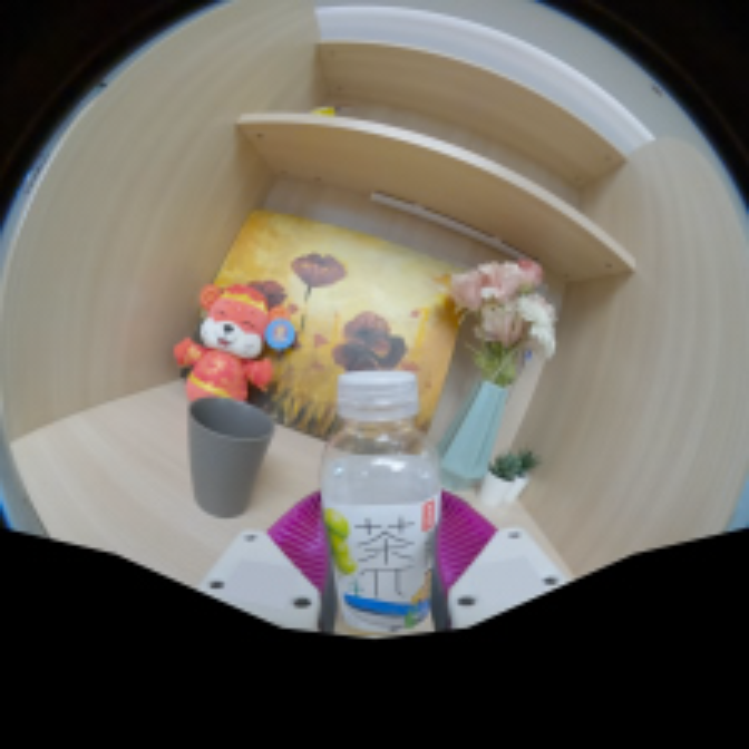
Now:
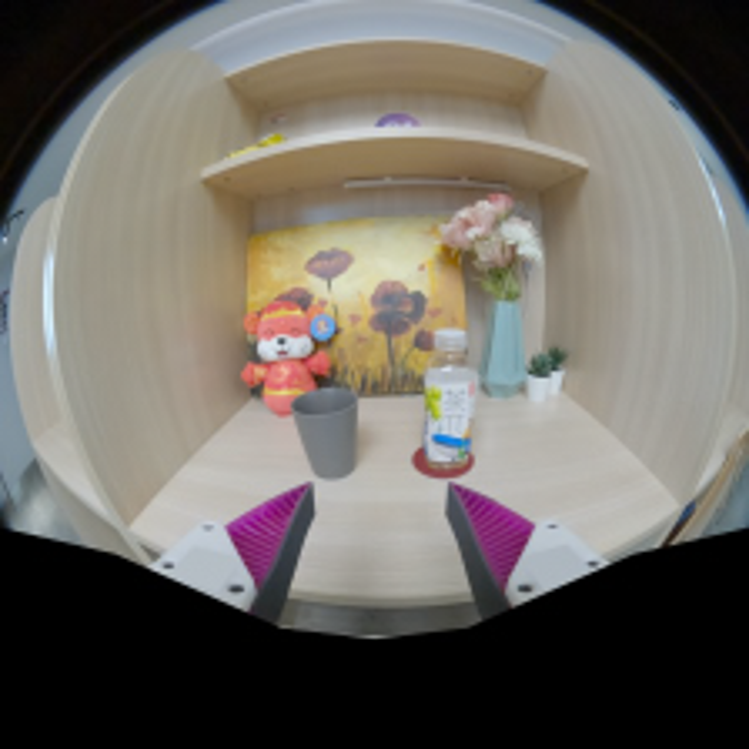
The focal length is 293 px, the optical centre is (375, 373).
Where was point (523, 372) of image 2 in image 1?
[483, 468]
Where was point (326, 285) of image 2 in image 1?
[304, 291]
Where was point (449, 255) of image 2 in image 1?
[451, 311]
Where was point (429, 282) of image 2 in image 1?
[417, 332]
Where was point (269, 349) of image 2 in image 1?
[212, 332]
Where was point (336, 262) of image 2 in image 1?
[325, 271]
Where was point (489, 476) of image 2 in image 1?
hidden
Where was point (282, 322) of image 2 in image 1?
[238, 309]
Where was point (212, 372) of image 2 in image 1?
[146, 330]
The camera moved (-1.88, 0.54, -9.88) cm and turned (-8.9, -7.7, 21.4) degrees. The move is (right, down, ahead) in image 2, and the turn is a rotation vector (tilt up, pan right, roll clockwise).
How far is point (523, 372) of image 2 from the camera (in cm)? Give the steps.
Match in image 1: (483, 468)
Lens distortion: too large to triangulate
Depth by eye ~ 56.1 cm
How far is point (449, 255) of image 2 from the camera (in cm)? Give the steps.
Match in image 1: (451, 311)
Lens distortion: too large to triangulate
Depth by eye ~ 58.6 cm
